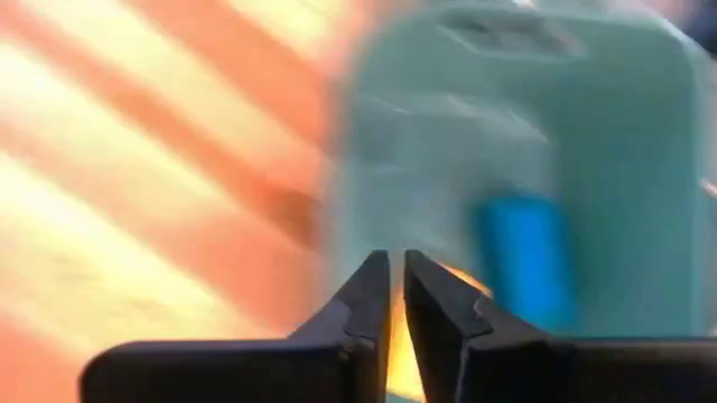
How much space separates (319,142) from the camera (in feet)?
0.62

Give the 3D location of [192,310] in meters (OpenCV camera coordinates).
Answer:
(-0.086, 0.053, 0.179)

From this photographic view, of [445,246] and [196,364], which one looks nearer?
[196,364]

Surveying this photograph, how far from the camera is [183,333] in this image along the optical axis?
17.9 centimetres

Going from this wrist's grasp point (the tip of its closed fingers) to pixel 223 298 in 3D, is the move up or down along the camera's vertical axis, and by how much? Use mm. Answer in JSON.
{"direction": "down", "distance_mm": 29}

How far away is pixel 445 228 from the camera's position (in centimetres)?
20.0

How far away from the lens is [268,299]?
0.19m

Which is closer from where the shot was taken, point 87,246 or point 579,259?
point 87,246

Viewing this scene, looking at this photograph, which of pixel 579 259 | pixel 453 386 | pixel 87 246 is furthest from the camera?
pixel 579 259

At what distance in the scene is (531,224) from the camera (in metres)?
0.19

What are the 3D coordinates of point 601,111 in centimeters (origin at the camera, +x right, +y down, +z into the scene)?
(12.6, -4.9, 19.4)

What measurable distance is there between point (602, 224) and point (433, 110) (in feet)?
0.36

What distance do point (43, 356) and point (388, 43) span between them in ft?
0.74

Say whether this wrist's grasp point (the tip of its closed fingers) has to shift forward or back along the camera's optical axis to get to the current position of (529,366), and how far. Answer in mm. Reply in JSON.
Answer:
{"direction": "back", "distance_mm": 70}

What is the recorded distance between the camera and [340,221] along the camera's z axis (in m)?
0.19

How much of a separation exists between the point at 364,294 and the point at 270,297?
0.407 feet

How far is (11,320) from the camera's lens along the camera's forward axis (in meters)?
0.16

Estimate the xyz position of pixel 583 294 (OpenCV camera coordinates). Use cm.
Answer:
(11.6, 4.9, 19.5)

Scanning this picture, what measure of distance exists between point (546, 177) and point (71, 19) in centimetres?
25.0

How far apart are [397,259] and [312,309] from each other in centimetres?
5.2

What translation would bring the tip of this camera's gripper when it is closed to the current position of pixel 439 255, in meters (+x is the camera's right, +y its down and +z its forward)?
(0.030, 0.010, 0.090)

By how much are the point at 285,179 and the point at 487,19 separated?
139 mm

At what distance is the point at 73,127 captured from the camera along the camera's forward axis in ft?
0.55

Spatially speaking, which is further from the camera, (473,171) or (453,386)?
(473,171)

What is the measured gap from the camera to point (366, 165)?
19.3cm

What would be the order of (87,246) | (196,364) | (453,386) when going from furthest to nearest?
(87,246) → (453,386) → (196,364)

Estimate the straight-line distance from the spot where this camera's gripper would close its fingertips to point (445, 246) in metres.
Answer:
0.10
